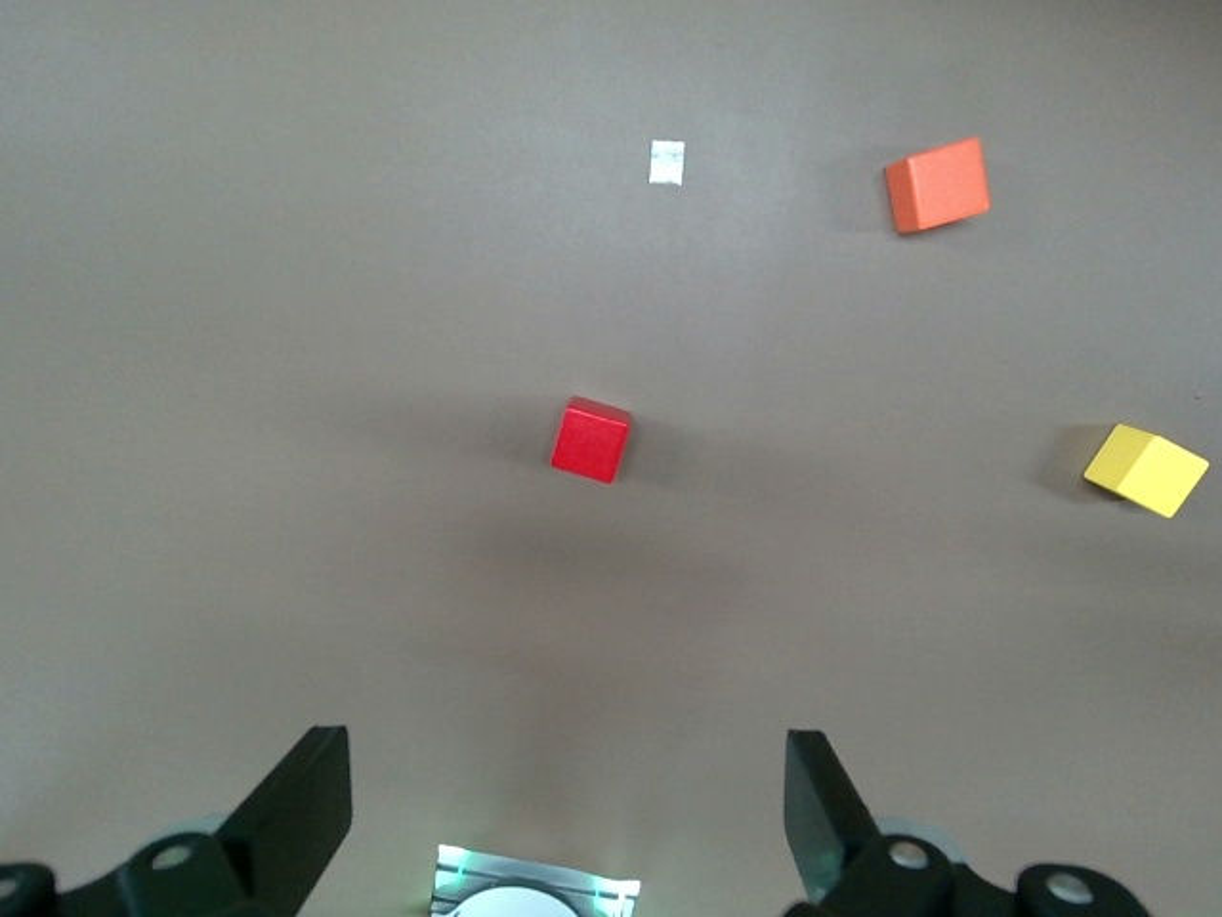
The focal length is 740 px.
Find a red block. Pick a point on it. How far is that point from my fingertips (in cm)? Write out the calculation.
Where the fingertips would meet: at (570, 746), depth ≈ 16.4 cm
Red block: at (592, 440), depth ≈ 56.0 cm
Forward = object depth − fingertip depth = 56.0 − 16.4 = 39.6 cm
Right of the fingertips ≈ -0.8 cm
Down from the fingertips ≈ -8.2 cm
Distance = √(forward² + right² + down²) = √(39.6² + (-0.8)² + (-8.2)²) = 40.4 cm
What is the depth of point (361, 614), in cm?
65.0
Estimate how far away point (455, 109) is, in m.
0.538
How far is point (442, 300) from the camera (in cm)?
57.5
